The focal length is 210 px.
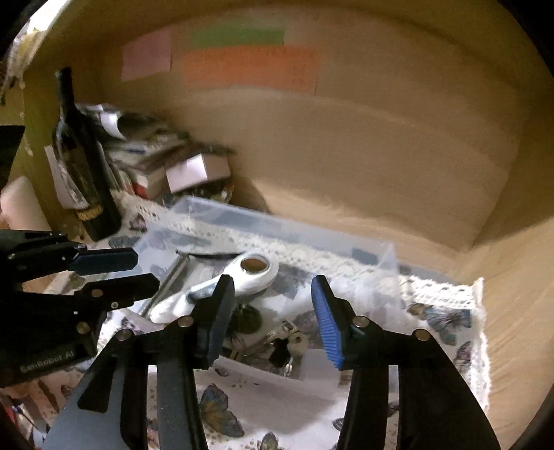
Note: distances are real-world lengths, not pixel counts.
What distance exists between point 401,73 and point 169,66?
34.1cm

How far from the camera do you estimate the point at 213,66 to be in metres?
0.23

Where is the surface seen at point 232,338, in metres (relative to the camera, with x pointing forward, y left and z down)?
(0.193, 0.039, 0.110)

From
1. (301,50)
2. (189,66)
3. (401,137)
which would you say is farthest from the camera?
(189,66)

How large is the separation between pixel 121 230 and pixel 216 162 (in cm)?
19.8

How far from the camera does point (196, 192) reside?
0.969ft

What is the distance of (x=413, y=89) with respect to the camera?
170mm

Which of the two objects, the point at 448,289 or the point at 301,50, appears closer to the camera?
the point at 301,50

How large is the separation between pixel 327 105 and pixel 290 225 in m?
0.16

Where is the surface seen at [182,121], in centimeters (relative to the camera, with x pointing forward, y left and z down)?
(30.5, 15.1, -18.2)

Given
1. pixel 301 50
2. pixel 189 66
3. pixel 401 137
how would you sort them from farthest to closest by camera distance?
pixel 189 66 > pixel 401 137 > pixel 301 50

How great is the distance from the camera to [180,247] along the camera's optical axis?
0.914ft

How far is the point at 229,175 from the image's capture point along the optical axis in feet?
1.09

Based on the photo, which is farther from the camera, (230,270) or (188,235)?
(188,235)

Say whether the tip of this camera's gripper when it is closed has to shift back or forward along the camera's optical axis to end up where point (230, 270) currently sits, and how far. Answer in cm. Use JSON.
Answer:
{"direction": "forward", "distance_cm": 9.1}

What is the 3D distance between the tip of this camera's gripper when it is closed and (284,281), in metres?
0.13

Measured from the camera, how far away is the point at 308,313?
222 millimetres

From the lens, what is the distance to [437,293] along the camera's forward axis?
0.738 ft

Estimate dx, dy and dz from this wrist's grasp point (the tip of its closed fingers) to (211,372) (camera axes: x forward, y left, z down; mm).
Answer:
(33, 58, 98)

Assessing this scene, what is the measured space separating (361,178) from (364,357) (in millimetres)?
255

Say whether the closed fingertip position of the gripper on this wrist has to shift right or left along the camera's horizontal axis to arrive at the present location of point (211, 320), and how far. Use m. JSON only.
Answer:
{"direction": "left", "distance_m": 0.026}

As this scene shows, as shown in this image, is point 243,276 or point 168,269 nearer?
point 243,276

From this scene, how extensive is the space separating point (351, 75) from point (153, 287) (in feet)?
0.95

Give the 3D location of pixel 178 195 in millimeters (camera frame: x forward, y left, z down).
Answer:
(294, 138, -51)

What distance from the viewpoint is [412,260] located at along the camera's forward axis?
12.09 inches

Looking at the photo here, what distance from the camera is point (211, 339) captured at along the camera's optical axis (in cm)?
7.2

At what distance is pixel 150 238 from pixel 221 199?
123 mm
